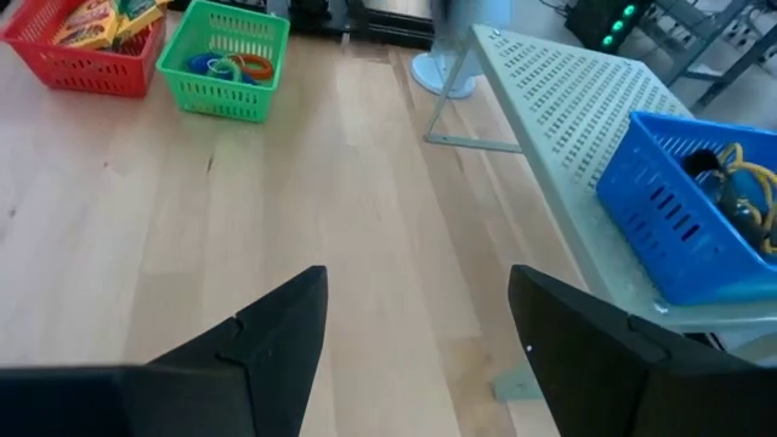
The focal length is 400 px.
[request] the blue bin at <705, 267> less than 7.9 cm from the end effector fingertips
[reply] no
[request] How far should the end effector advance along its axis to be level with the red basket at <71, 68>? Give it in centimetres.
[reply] 31.1 cm
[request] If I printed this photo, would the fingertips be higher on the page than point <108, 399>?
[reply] yes
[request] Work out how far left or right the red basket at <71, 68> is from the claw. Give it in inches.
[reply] 12.6 in left
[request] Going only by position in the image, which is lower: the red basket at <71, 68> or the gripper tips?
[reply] the gripper tips
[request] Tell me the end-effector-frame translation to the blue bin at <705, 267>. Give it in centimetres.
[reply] 15.3 cm right / 4.0 cm down / 8.3 cm forward
